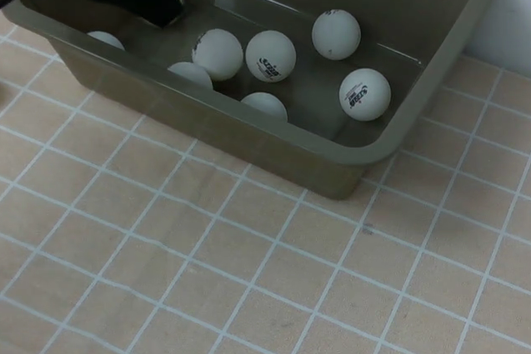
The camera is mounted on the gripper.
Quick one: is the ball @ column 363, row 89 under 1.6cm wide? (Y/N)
N

